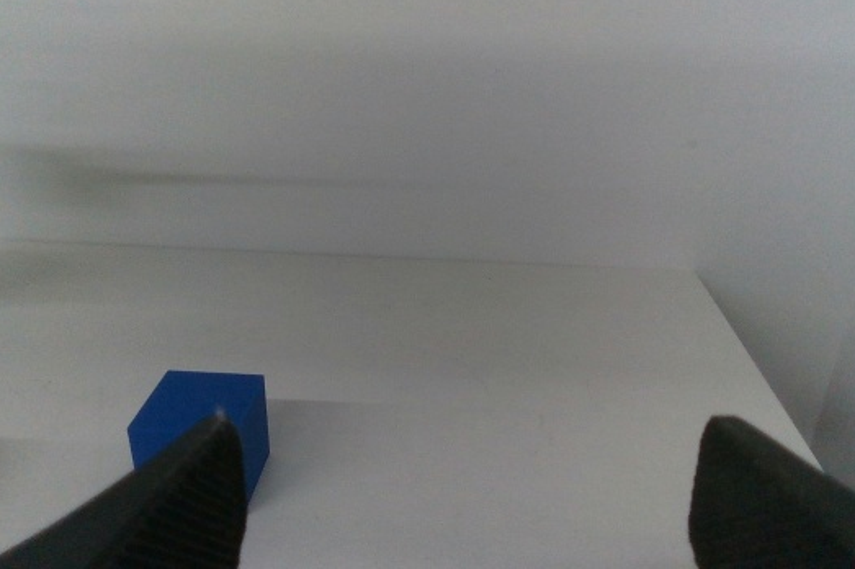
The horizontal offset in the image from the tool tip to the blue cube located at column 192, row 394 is 12 centimeters to the left.
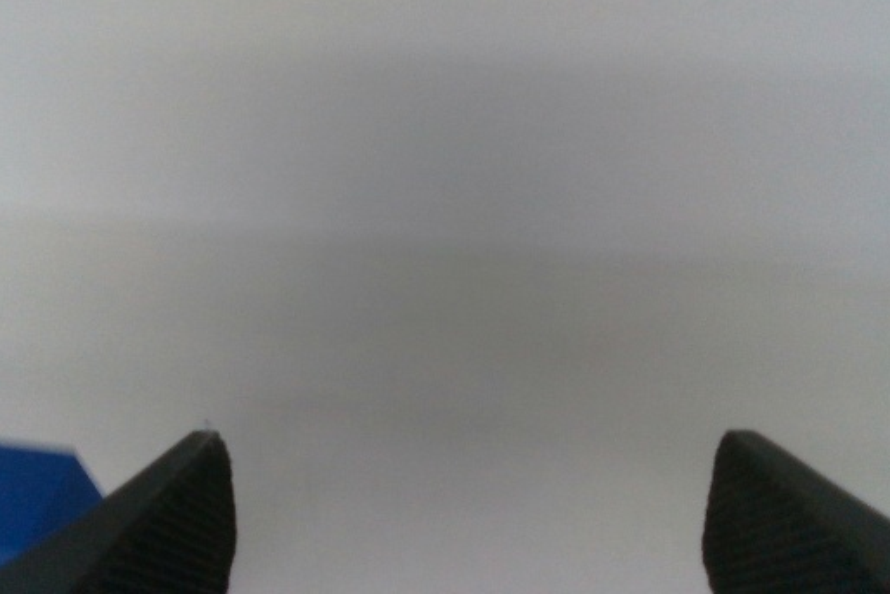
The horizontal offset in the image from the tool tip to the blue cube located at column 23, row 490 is 19 centimeters to the left.
